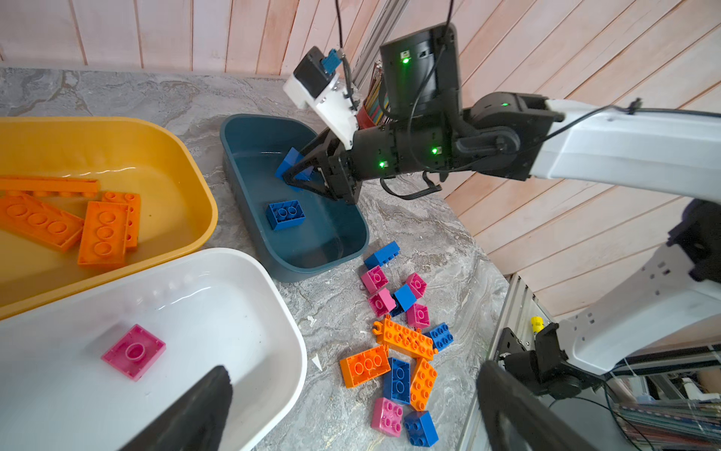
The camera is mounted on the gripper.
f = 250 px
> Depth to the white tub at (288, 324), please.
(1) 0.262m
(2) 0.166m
1
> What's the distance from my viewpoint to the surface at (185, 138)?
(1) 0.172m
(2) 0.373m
2
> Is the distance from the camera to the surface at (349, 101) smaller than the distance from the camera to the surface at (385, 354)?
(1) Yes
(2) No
1
